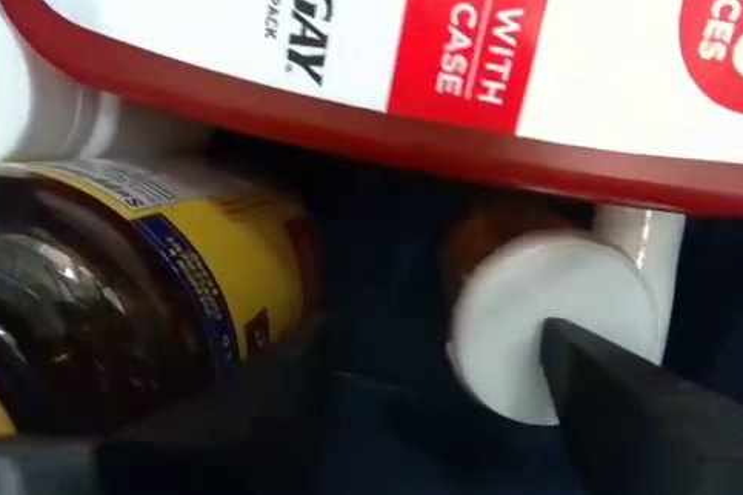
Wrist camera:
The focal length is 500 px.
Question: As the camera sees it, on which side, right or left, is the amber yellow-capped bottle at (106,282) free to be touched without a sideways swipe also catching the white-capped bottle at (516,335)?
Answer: left

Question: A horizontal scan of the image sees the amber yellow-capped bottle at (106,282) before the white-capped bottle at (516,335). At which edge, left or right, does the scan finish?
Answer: right

